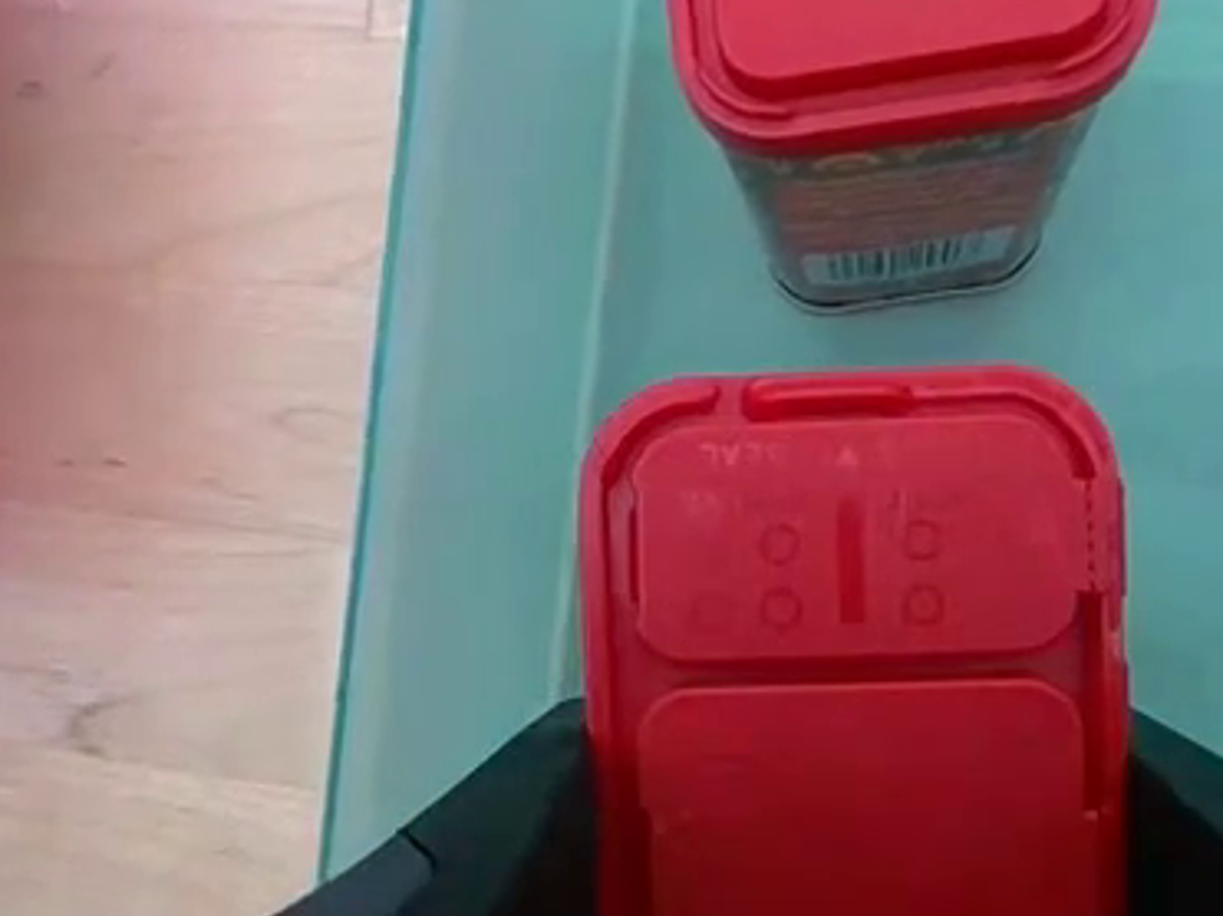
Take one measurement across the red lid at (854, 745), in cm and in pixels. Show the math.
True size ≈ 4.6 cm
Endpoints: (596, 752), (1126, 739)
Apparent size = √((1126 - 596)² + (752 - 739)²) = 530 px
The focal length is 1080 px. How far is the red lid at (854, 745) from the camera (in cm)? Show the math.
Depth = focal length · true size / apparent size = 1080 · 4.6 / 530 = 9.4 cm
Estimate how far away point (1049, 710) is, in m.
0.091
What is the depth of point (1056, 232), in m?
0.183
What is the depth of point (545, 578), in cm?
19.4
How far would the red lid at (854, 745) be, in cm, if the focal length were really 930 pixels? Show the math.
Depth = focal length · true size / apparent size = 930 · 4.6 / 530 = 8.1 cm
